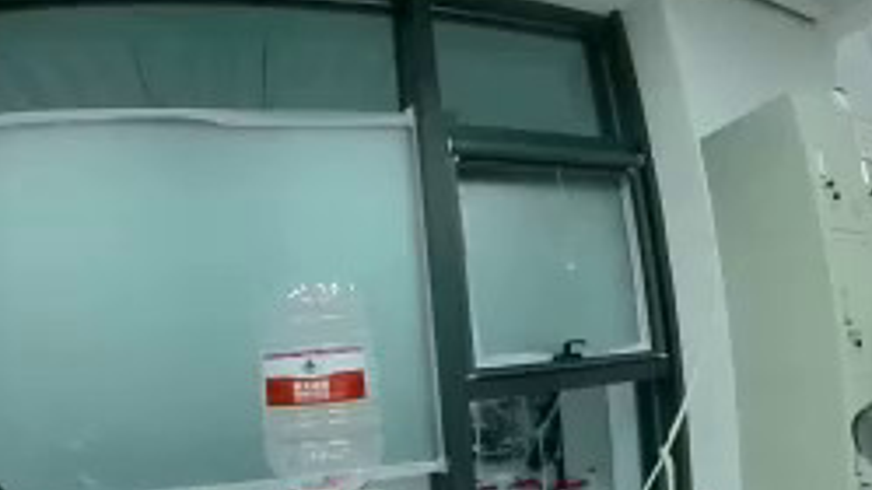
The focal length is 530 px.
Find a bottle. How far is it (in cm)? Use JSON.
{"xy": [323, 414], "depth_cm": 95.0}
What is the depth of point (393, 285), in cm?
169.0
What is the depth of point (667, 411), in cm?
189.3
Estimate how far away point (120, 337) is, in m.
1.42
